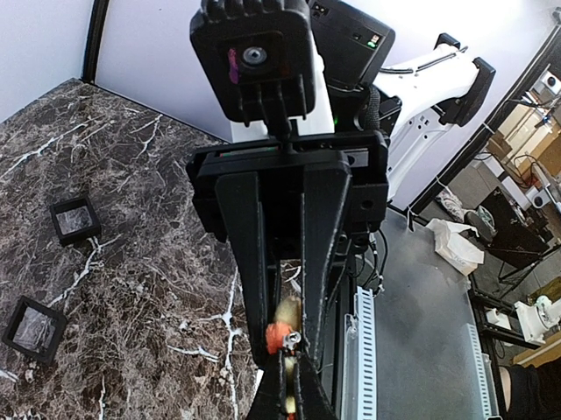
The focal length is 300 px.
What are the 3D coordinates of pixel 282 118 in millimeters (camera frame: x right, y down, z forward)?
(3, -35, 114)

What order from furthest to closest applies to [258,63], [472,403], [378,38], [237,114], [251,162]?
1. [472,403]
2. [378,38]
3. [251,162]
4. [237,114]
5. [258,63]

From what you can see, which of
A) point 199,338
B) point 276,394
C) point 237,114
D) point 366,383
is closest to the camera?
point 276,394

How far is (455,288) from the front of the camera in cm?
71.1

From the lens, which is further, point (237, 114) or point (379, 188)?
point (379, 188)

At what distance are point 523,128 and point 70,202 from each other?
13.937 feet

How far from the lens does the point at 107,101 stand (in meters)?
0.619

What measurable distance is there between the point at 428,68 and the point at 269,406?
353 millimetres

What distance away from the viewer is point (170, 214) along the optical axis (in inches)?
19.63

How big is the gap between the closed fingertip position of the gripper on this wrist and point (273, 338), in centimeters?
1.1

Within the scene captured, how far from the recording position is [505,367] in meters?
0.586

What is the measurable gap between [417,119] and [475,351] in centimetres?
58.7

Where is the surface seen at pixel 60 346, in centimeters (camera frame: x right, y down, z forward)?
(-26.9, 17.2, 28.1)

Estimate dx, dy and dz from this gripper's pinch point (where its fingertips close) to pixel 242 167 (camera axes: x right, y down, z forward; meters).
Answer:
(-0.018, -0.073, 0.042)

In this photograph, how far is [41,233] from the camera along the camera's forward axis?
0.358 m

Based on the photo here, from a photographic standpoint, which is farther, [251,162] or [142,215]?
[142,215]

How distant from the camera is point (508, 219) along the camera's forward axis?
2671 millimetres

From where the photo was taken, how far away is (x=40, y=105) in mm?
511

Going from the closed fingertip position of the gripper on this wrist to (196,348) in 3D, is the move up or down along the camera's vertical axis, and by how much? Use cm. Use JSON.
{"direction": "down", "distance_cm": 13.5}

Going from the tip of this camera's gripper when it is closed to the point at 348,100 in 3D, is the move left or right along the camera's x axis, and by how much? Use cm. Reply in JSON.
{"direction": "right", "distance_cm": 5.3}

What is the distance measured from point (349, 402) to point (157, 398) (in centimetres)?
28.3

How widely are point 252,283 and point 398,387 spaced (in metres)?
0.495

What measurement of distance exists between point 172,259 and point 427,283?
592mm

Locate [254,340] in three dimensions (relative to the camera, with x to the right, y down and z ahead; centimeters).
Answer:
(-0.8, 4.8, 10.3)

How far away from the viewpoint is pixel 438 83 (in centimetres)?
28.2

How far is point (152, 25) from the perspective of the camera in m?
0.591

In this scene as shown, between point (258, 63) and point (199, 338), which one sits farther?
point (199, 338)
